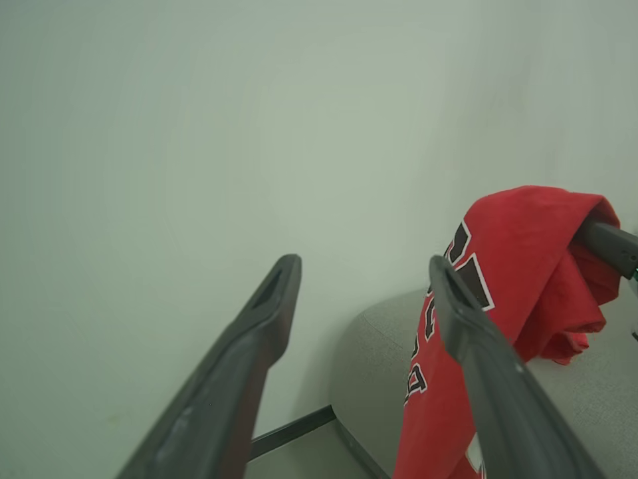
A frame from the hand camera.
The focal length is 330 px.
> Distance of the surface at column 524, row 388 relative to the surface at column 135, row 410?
0.620 m.
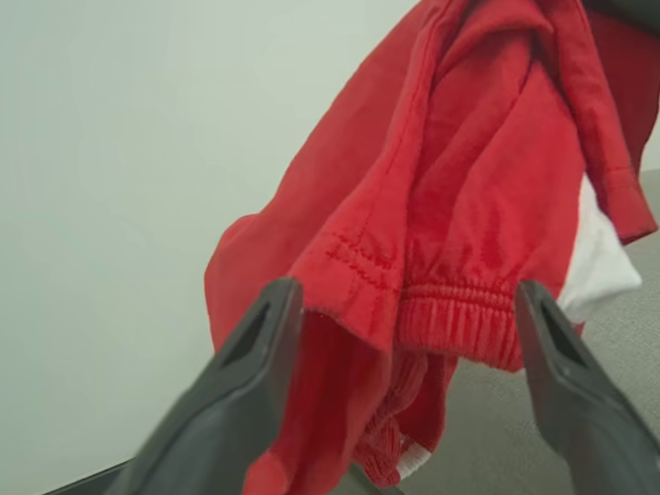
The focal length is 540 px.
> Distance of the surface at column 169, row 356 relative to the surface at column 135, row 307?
0.085 m.
